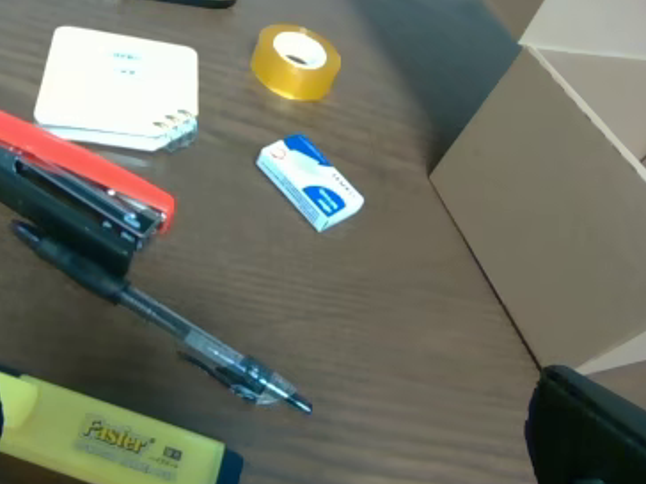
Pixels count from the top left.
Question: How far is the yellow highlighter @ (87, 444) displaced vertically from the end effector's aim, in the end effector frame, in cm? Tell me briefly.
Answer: Go 8.6 cm down.

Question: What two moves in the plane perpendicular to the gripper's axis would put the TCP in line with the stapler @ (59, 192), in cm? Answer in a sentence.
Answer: It's 8.4 cm to the left and 3.5 cm down in the gripper's frame.

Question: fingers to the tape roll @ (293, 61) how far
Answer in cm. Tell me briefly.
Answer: Looks like 29.2 cm.

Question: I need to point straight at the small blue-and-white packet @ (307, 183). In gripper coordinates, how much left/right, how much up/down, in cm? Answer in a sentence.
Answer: It's 2.5 cm to the right and 5.5 cm down in the gripper's frame.

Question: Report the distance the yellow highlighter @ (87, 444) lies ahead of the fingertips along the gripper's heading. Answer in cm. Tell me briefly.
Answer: The yellow highlighter @ (87, 444) is 6.2 cm ahead.

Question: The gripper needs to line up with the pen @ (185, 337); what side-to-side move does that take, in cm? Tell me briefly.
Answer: It's 3.0 cm to the left.

